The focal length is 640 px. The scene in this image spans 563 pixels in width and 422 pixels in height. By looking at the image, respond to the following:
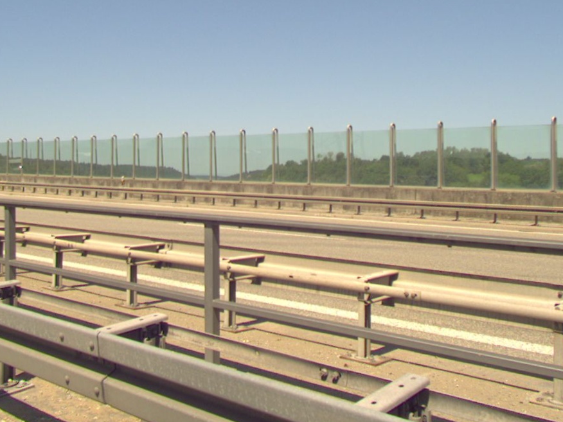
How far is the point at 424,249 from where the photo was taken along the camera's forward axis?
14680 millimetres

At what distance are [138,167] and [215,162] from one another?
576cm

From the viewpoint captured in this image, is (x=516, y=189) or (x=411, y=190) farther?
(x=411, y=190)

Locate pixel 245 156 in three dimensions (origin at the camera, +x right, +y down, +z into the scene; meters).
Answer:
(-1.78, -2.55, 30.69)

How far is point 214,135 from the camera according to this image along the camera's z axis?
31902mm

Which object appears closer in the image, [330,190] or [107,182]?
[330,190]

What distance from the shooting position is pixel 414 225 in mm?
23545

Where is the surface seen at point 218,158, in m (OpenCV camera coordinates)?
(-3.16, -2.55, 31.97)

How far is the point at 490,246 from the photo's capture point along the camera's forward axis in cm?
1609

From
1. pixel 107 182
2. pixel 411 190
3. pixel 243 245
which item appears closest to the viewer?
pixel 243 245

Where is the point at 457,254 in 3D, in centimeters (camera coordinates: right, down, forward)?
(362, 86, 1378)

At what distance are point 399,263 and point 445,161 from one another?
1346 centimetres

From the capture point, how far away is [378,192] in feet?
86.5

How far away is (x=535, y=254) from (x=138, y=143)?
25.6 metres

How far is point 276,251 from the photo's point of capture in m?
14.0

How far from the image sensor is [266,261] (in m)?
11.6

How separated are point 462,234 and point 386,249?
20.8 ft

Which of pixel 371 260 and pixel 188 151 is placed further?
pixel 188 151

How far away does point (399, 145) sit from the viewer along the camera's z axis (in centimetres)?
2591

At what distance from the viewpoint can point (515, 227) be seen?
2233cm

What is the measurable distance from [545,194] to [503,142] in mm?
2372

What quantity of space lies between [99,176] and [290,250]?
27.2 m

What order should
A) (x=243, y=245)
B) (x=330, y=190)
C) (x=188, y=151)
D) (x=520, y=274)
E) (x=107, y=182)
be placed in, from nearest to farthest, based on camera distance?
(x=520, y=274), (x=243, y=245), (x=330, y=190), (x=188, y=151), (x=107, y=182)
